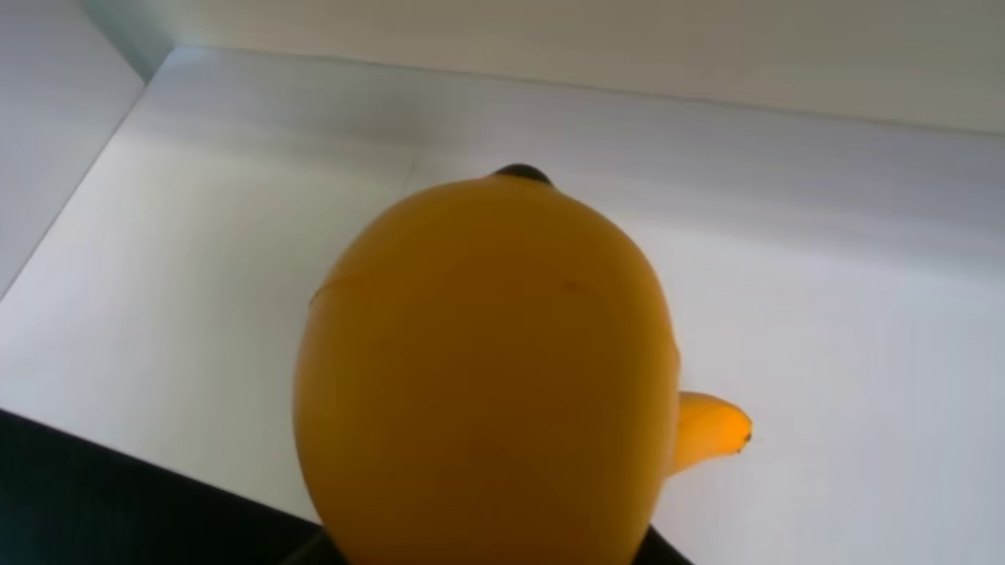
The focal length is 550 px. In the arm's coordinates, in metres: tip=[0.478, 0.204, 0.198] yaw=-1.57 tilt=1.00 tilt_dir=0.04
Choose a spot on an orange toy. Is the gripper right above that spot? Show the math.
Orange toy: pixel (486, 408)
Spot straight below the gripper: (457, 510)
Error right in the picture ≈ 0.007 m
Error up in the picture ≈ 0.006 m
Picture right, in the arm's axes = (cos(yaw), sin(yaw)) = (cos(-1.57), sin(-1.57)) = (0.001, -1.000)
Picture up, in the arm's axes = (-sin(yaw), cos(yaw)) = (1.000, 0.001)
Move = error right × picture right + error up × picture up = 0.007 × (0.001, -1.000) + 0.006 × (1.000, 0.001) = (0.006, -0.007) m
Goal = tip + move = (0.478, 0.204) + (0.006, -0.007) = (0.484, 0.197) m
Distance to move = √(0.006² + (-0.007)²) = 0.009 m
Lined up (within 0.02 m)? 0.009 < 0.02, so yes
